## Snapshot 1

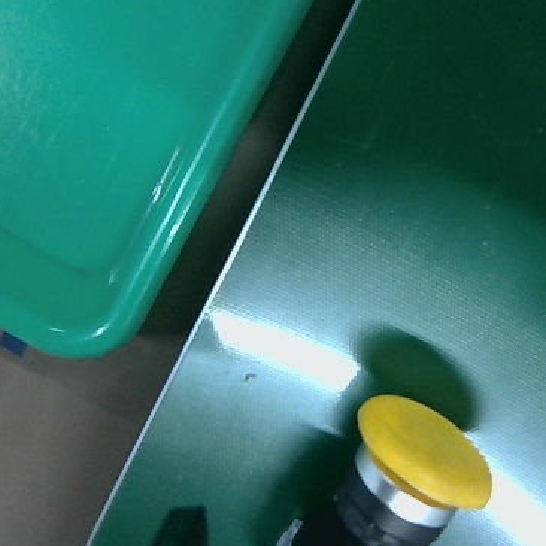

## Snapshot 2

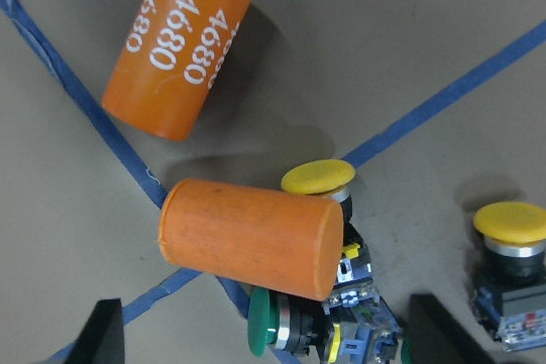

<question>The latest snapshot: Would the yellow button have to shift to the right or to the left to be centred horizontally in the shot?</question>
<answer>Left</answer>
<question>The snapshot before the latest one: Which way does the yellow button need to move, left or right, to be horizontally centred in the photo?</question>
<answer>Left</answer>
